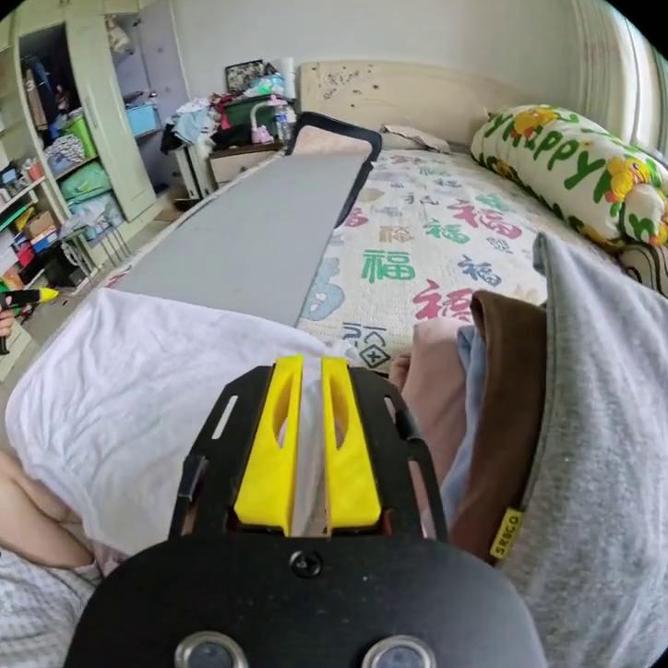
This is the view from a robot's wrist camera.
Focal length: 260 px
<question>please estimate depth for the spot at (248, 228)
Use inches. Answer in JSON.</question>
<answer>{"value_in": 25.2}</answer>
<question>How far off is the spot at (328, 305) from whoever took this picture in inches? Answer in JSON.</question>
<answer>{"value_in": 17.2}</answer>
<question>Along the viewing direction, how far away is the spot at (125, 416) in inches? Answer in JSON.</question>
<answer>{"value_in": 11.0}</answer>
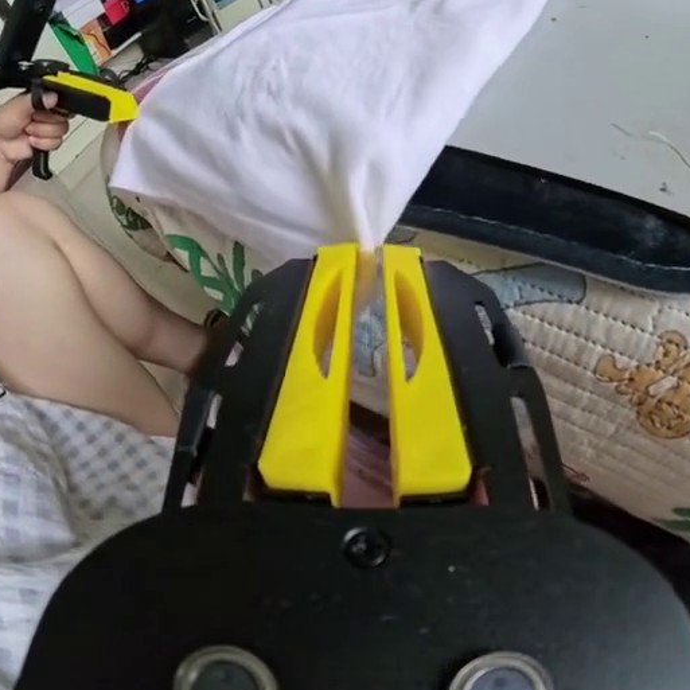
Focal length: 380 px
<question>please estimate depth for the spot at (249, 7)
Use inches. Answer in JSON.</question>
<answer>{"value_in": 67.9}</answer>
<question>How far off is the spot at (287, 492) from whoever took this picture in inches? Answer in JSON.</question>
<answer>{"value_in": 2.6}</answer>
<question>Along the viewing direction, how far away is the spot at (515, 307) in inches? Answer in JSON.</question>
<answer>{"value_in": 7.3}</answer>
